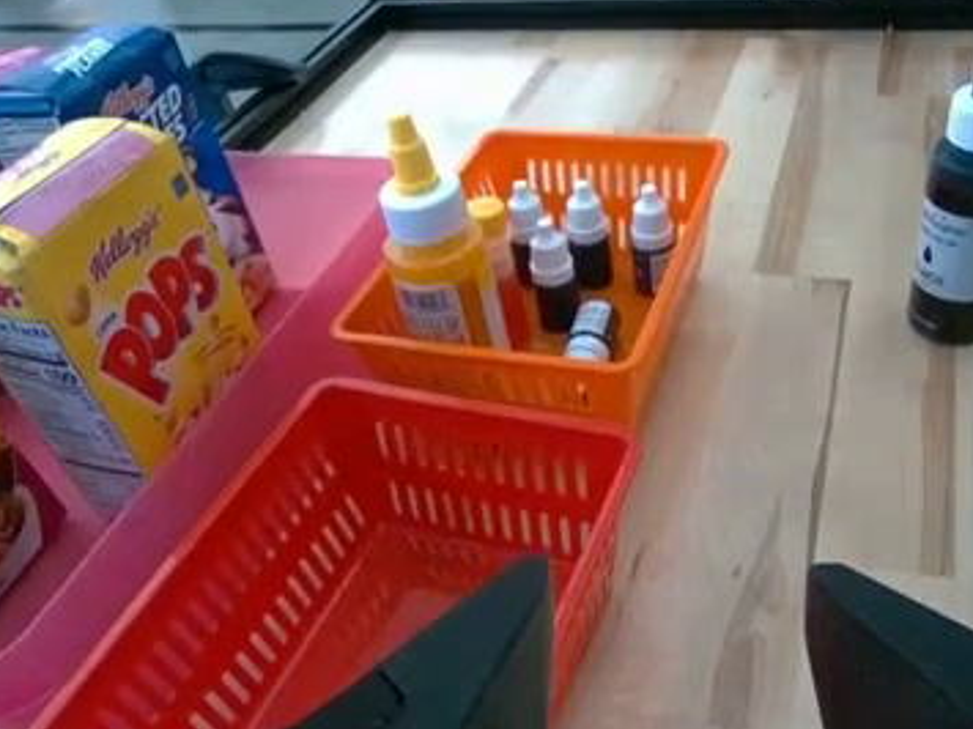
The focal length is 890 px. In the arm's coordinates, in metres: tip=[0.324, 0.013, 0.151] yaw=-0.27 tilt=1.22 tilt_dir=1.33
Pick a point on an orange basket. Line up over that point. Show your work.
Orange basket: at (407, 486)
Spot straight below the gripper: below the picture
Gap right in the picture: about -0.084 m
Gap up in the picture: about 0.149 m
Picture right, in the arm's axes = (cos(yaw), sin(yaw)) = (cos(-0.27), sin(-0.27)) = (0.964, -0.267)
Picture up, in the arm's axes = (-sin(yaw), cos(yaw)) = (0.267, 0.964)
Move = gap right * picture right + gap up * picture up = -0.084 * (0.964, -0.267) + 0.149 * (0.267, 0.964) = (-0.041, 0.166) m
Target = tip + move = (0.324, 0.013) + (-0.041, 0.166) = (0.283, 0.179) m
Distance to move = sqrt((-0.041)^2 + 0.166^2) = 0.171 m
Already lined up (within 0.02 m)? 0.171 >= 0.02, so no
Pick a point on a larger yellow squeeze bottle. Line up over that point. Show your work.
Larger yellow squeeze bottle: at (437, 256)
Spot straight below the gripper: below the picture
Gap right in the picture: about -0.069 m
Gap up in the picture: about 0.192 m
Picture right, in the arm's axes = (cos(yaw), sin(yaw)) = (cos(-0.27), sin(-0.27)) = (0.964, -0.267)
Picture up, in the arm's axes = (-sin(yaw), cos(yaw)) = (0.267, 0.964)
Move = gap right * picture right + gap up * picture up = -0.069 * (0.964, -0.267) + 0.192 * (0.267, 0.964) = (-0.015, 0.204) m
Target = tip + move = (0.324, 0.013) + (-0.015, 0.204) = (0.309, 0.217) m
Distance to move = sqrt((-0.015)^2 + 0.204^2) = 0.205 m
Already lined up (within 0.02 m)? 0.205 >= 0.02, so no
